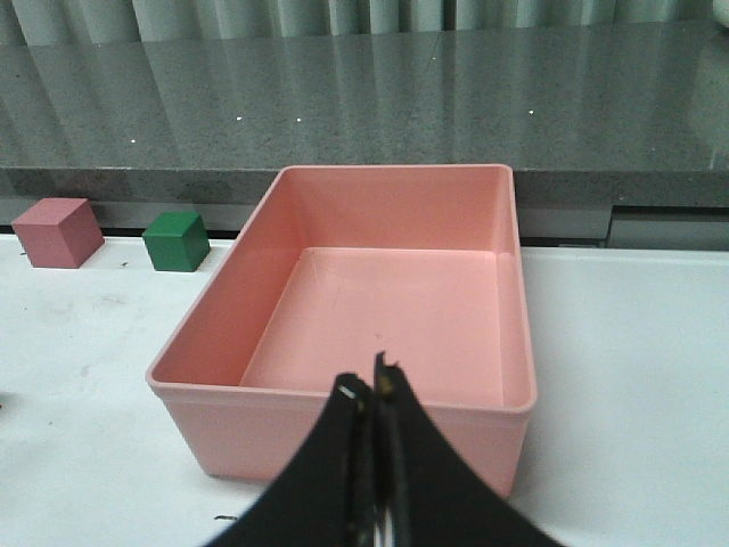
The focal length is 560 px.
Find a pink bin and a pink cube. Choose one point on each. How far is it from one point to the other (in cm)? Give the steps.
Pink bin: pixel (355, 262), depth ≈ 61.7 cm
Pink cube: pixel (59, 234), depth ≈ 63.4 cm
Difference across the image ≈ 33.3 cm
Depth difference = 63.4 - 61.7 = 1.7 cm
Total distance = sqrt(difference across the image^2 + depth difference^2) = sqrt(33.3^2 + 1.7^2) = 33.3 cm
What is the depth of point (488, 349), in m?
0.49
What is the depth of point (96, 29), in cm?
124.5
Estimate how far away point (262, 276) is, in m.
0.53
